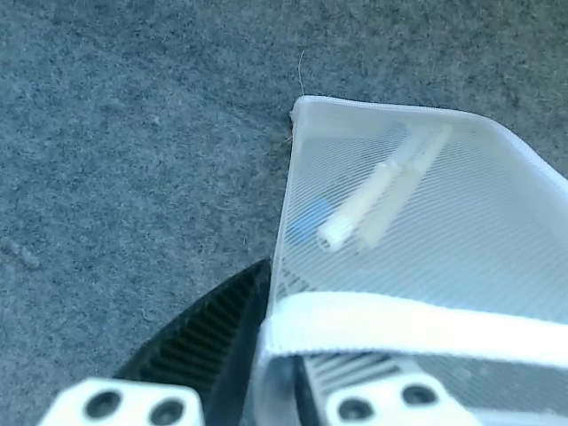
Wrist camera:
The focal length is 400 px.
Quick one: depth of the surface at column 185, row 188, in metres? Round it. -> 0.27 metres.
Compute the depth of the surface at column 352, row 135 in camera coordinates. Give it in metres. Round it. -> Roughly 0.26 metres from the viewpoint.
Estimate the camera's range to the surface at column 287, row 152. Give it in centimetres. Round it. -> That's 27 centimetres.
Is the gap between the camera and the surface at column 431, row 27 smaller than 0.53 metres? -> yep
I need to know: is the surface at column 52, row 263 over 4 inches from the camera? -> yep
